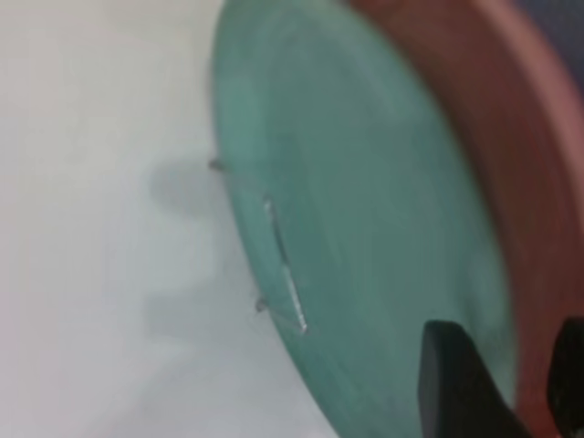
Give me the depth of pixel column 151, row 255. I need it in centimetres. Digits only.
32.2
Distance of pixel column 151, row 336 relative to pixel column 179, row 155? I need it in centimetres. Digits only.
10.7
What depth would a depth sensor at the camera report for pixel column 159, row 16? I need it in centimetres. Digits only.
31.1
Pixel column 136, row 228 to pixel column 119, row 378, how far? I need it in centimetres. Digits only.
8.7
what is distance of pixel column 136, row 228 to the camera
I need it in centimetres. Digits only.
31.8
